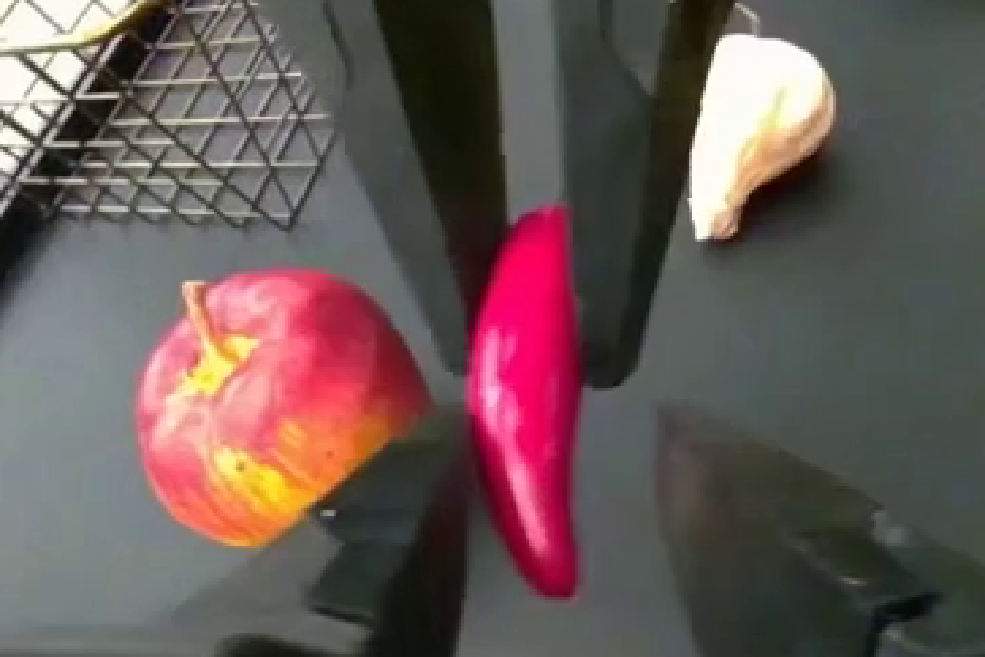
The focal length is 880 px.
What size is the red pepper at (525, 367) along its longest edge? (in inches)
1.8
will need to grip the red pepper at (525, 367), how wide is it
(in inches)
0.5
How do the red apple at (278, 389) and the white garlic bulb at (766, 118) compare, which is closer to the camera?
red apple
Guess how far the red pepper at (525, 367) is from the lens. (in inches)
4.0
